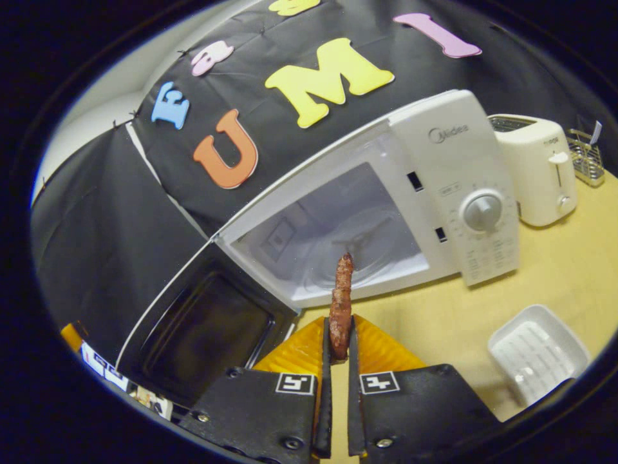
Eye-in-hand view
13 cm — is pixel (385, 363) closer than that to the camera? (yes/no)
=> yes
52 cm — is pixel (408, 341) closer than that to the camera? (yes/no)
=> yes
20 cm — is pixel (254, 279) closer than that to the camera? (yes/no)
=> no
3.9 cm — is pixel (285, 365) closer than that to the camera? (yes/no)
=> no
4.6 cm — is pixel (471, 125) closer than that to the camera? (yes/no)
=> no
20 cm — is pixel (248, 243) closer than that to the camera? (yes/no)
=> no
What's the distance from my viewpoint to pixel (291, 322)? Give it in cm.
=> 36.1 cm
